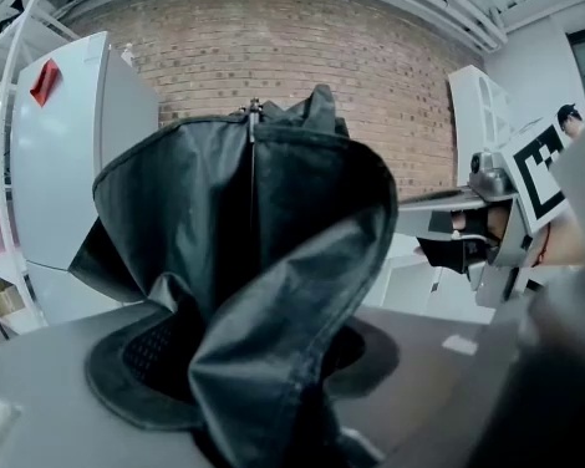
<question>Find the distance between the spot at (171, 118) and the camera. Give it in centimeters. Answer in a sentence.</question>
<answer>The distance between the lens and the spot at (171, 118) is 81.2 centimeters.</answer>
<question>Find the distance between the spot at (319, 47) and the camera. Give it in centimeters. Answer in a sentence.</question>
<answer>The distance between the lens and the spot at (319, 47) is 90.7 centimeters.</answer>
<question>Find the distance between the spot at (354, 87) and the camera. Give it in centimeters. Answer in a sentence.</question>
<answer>The distance between the lens and the spot at (354, 87) is 104.5 centimeters.</answer>
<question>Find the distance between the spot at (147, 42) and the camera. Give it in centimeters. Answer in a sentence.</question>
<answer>The distance between the lens and the spot at (147, 42) is 58.8 centimeters.</answer>
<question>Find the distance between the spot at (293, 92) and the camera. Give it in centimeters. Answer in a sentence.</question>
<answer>The distance between the lens and the spot at (293, 92) is 95.7 centimeters.</answer>
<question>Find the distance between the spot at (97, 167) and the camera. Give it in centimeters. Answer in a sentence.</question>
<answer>The distance between the lens and the spot at (97, 167) is 35.4 centimeters.</answer>
